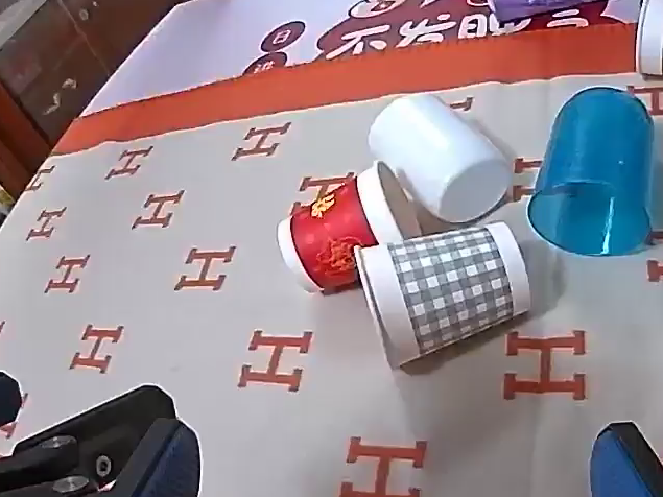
To reach the red paper cup at (335,235), does the grey checked paper cup at (450,297) need to go left or right, judging by the image?

left

With the red paper cup at (335,235) as the goal, is the required motion of the blue translucent cup at (595,173) to the left or to the right in the image?

left

Going by the picture alone, is the blue translucent cup at (595,173) up or down from the grey checked paper cup at (450,297)? One word.

up

